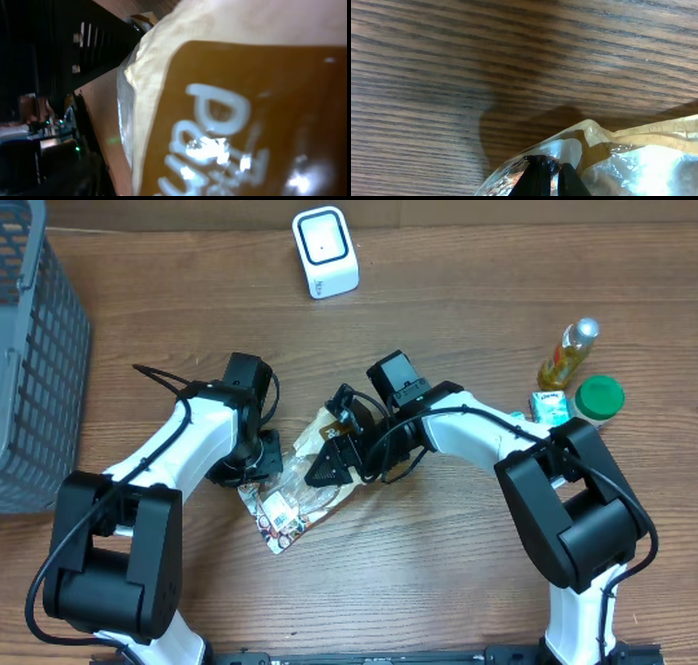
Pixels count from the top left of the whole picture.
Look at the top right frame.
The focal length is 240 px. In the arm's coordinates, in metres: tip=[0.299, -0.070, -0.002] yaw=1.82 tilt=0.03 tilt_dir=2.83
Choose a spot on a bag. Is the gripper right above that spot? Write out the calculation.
Bag: at (668, 177)
Going straight down, the gripper lands at: (549, 174)
Offset right in the picture ≈ 0.053 m
Offset up in the picture ≈ -0.007 m
Picture right, in the arm's axes = (cos(yaw), sin(yaw)) = (cos(1.82), sin(1.82)) = (-0.247, 0.969)
Picture up, in the arm's axes = (-sin(yaw), cos(yaw)) = (-0.969, -0.247)
Move = offset right × picture right + offset up × picture up = 0.053 × (-0.247, 0.969) + (-0.007) × (-0.969, -0.247) = (-0.006, 0.053) m
Goal = tip + move = (0.299, -0.070) + (-0.006, 0.053) = (0.293, -0.017) m
Distance to move = √((-0.006)² + 0.053²) = 0.053 m
Lined up (within 0.02 m)? 0.053 ≥ 0.02, so no
